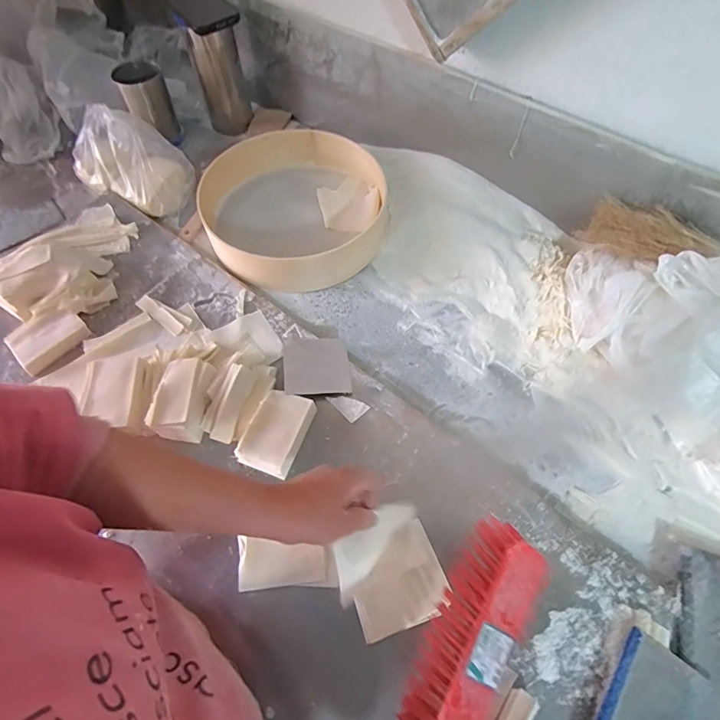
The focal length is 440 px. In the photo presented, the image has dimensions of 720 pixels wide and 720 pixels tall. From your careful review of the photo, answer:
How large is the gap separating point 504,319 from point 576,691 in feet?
1.486

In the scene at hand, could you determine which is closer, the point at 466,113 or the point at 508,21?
the point at 508,21

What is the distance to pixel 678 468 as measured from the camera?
0.563 metres

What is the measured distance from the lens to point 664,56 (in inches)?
20.09

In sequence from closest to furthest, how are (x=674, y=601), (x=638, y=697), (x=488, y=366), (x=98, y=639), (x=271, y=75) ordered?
(x=98, y=639)
(x=638, y=697)
(x=674, y=601)
(x=488, y=366)
(x=271, y=75)

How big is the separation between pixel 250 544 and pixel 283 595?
0.204ft

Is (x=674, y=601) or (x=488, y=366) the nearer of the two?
(x=674, y=601)

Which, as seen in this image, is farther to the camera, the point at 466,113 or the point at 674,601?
the point at 466,113

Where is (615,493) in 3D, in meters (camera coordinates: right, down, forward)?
(0.316, 0.165, 0.545)

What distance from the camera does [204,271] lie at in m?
0.688

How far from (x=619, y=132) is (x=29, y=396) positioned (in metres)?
0.709

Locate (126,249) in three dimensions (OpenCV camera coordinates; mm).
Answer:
(-379, -179, 713)

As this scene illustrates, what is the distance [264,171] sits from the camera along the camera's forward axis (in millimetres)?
785

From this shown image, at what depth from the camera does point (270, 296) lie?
2.246 feet

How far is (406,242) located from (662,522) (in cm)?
51.9

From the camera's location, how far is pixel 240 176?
77.2cm

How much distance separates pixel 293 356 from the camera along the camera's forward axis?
0.600 metres

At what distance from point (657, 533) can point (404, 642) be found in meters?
0.333

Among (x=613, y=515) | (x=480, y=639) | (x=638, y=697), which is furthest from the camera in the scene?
(x=613, y=515)

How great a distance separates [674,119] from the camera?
0.542 m

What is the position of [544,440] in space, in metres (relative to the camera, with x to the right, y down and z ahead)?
(0.241, 0.105, 0.577)

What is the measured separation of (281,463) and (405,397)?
0.191 metres

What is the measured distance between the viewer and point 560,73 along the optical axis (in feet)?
1.886
